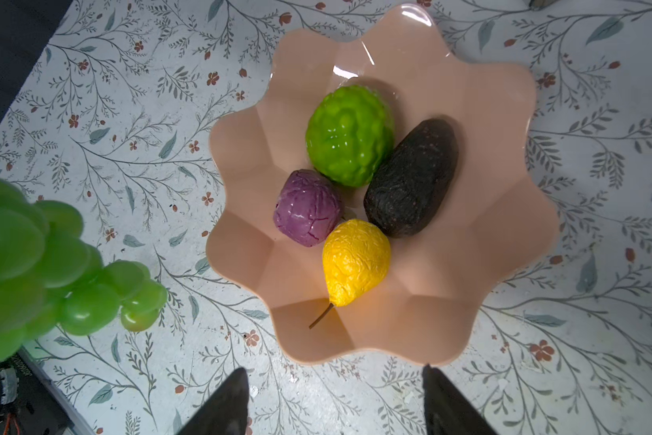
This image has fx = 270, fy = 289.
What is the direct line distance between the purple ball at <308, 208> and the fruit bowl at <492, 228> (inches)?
5.2 inches

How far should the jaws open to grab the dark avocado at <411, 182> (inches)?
1.9 inches

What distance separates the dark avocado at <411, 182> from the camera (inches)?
7.4 inches

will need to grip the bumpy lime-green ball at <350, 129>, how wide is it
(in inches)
2.4 inches

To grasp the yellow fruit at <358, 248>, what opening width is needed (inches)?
1.9 inches

